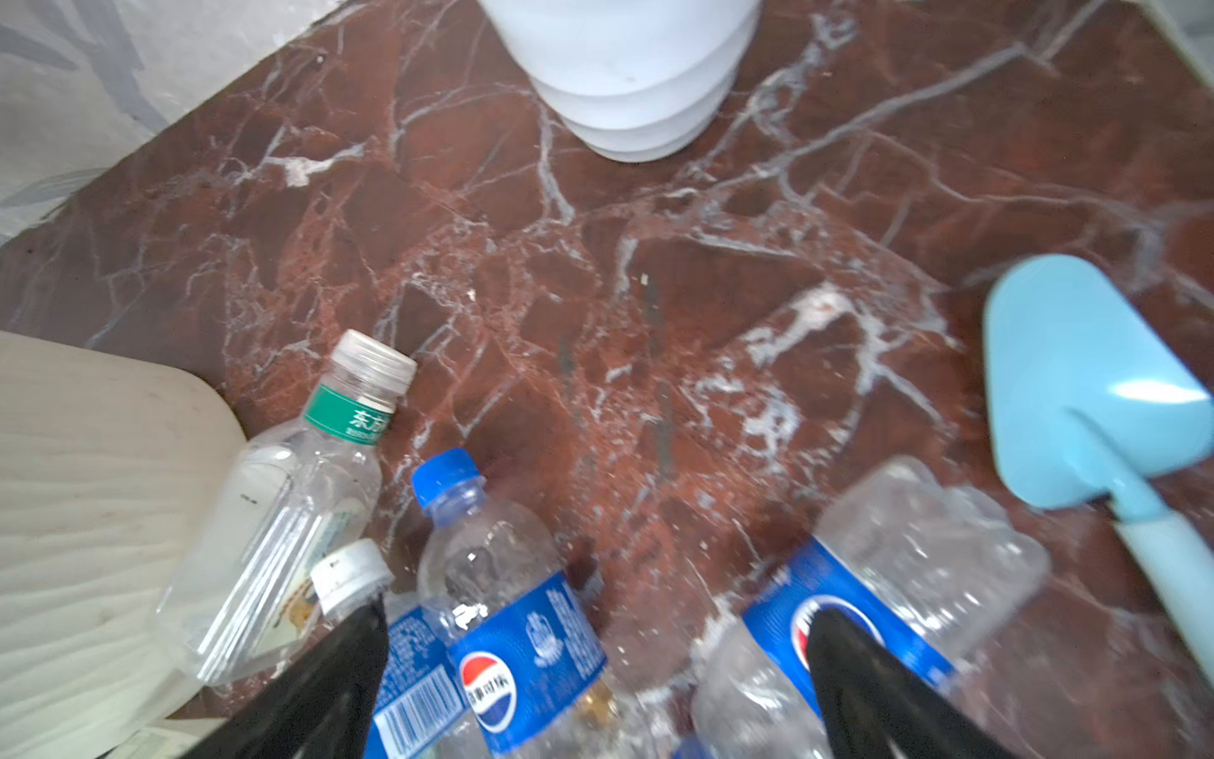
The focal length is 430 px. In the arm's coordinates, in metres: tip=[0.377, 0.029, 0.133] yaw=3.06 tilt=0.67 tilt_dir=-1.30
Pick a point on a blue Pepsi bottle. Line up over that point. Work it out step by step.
Blue Pepsi bottle: pixel (550, 702)
Where the gripper would land: (651, 532)
Offset right in the image ≈ -0.031 m
Offset up in the image ≈ -0.049 m
Image right, in the arm's axes = (cos(yaw), sin(yaw)) = (cos(3.06), sin(3.06)) = (-0.997, 0.082)
Image up, in the arm's axes = (-sin(yaw), cos(yaw)) = (-0.082, -0.997)
Move = offset right × image right + offset up × image up = -0.031 × (-0.997, 0.082) + (-0.049) × (-0.082, -0.997) = (0.035, 0.046) m
Target = tip + move = (0.377, 0.029) + (0.035, 0.046) = (0.412, 0.075) m
Distance to move = √(0.035² + 0.046²) = 0.058 m
Lined up to begin with (within 0.02 m)? 0.058 ≥ 0.02, so no
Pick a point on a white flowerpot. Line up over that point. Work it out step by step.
White flowerpot: pixel (630, 67)
Where the gripper would land: (651, 532)
Offset right in the image ≈ 0.006 m (as if seen from straight overhead; perspective puts the point's pixel left of the landing spot)
Offset up in the image ≈ 0.168 m
Image right, in the arm's axes = (cos(yaw), sin(yaw)) = (cos(3.06), sin(3.06)) = (-0.997, 0.082)
Image up, in the arm's axes = (-sin(yaw), cos(yaw)) = (-0.082, -0.997)
Move = offset right × image right + offset up × image up = 0.006 × (-0.997, 0.082) + 0.168 × (-0.082, -0.997) = (-0.020, -0.167) m
Target = tip + move = (0.377, 0.029) + (-0.020, -0.167) = (0.357, -0.138) m
Distance to move = √((-0.020)² + (-0.167)²) = 0.168 m
Lined up to begin with (within 0.02 m)? 0.168 ≥ 0.02, so no
